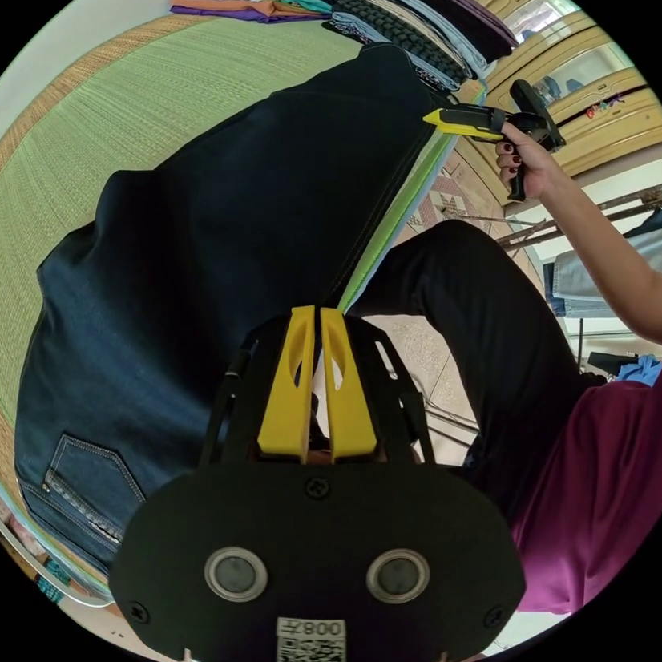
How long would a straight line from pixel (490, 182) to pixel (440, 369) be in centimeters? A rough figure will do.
roughly 190 centimetres

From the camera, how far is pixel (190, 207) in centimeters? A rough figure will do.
roughly 20 centimetres

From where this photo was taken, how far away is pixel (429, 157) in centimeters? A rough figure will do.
roughly 34 centimetres

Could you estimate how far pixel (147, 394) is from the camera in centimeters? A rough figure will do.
roughly 17 centimetres

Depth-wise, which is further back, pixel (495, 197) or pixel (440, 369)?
pixel (495, 197)

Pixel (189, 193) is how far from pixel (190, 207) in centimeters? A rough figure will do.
roughly 2 centimetres

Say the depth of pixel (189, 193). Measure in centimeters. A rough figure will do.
roughly 20 centimetres

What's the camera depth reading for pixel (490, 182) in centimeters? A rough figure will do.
roughly 157 centimetres

